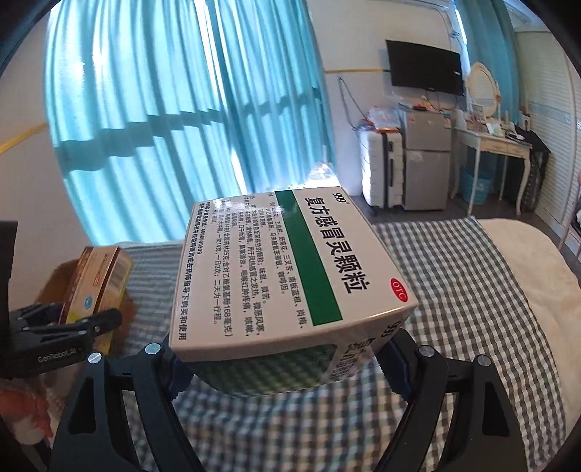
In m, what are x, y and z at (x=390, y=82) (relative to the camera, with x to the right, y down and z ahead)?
(0.810, -1.300, 1.326)

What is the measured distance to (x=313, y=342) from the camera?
0.064 m

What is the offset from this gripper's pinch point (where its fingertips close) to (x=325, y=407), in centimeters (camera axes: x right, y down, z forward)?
(4.2, 15.6, 8.1)

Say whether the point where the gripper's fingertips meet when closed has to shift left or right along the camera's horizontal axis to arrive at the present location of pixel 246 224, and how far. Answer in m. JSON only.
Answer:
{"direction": "left", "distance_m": 0.019}

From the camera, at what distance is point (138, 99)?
2.559 feet

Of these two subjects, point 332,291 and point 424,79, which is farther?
point 424,79

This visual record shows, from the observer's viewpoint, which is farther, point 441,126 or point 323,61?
point 323,61

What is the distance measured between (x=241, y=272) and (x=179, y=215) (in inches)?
51.71

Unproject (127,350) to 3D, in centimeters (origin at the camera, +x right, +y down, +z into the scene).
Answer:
(-30.5, 20.2, 30.5)

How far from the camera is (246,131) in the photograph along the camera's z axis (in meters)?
1.816

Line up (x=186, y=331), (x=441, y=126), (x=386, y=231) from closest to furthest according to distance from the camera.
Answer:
(x=186, y=331), (x=386, y=231), (x=441, y=126)

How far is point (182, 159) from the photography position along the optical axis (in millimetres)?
1274

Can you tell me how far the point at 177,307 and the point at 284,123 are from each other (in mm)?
1998

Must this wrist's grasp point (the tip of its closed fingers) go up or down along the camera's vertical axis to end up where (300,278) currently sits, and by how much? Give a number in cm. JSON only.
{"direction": "up", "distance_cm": 2.5}

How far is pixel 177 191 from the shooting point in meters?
1.209

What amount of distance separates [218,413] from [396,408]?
0.220 metres

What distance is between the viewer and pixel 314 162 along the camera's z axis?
1.920 m

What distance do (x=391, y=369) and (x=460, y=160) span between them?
7.122ft

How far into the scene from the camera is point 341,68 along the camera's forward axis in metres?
1.346

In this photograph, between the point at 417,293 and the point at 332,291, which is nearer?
the point at 332,291

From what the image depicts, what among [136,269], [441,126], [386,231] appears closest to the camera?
[386,231]

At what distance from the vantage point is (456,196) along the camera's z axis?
1619 mm

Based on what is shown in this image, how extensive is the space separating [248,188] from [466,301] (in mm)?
2056

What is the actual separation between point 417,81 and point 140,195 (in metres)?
2.050

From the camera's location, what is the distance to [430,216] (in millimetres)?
1489

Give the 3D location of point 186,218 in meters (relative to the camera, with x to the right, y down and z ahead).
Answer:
(-0.645, -0.160, 1.295)

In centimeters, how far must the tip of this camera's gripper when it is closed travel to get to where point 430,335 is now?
24.5
